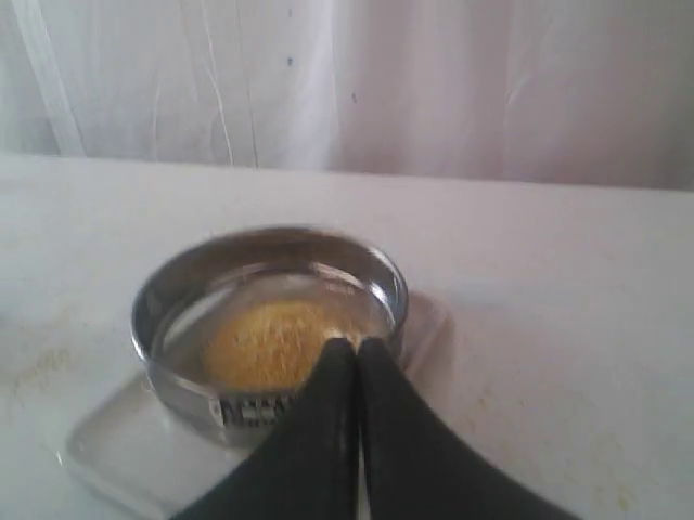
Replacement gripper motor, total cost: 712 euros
Input: Is the white tray seen at 118,454 farther from the camera than the surface at 601,197, or is it the other way around?
Output: My answer is the surface at 601,197.
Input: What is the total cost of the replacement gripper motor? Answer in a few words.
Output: 712 euros
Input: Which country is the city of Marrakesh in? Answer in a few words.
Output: It is in Morocco
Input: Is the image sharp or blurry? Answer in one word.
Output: Blurry
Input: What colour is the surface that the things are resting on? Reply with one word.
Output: White
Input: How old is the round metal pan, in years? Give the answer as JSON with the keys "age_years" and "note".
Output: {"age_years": null, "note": "The photo can't show how old the pan is."}
